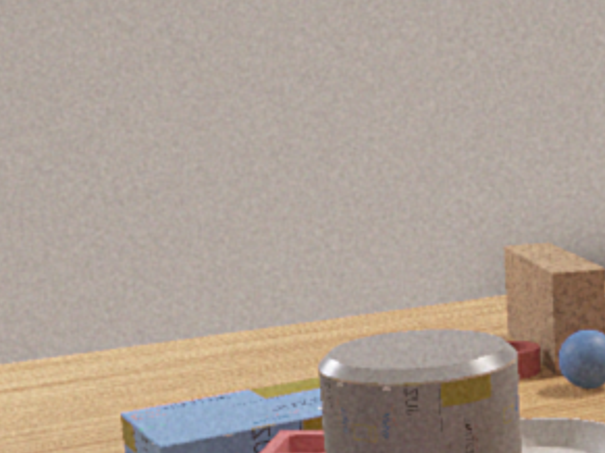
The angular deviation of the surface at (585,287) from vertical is 0 deg.
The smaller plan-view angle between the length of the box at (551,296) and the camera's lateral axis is 88 deg.
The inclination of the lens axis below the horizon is 6 deg.
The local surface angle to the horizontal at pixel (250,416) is 1 deg.
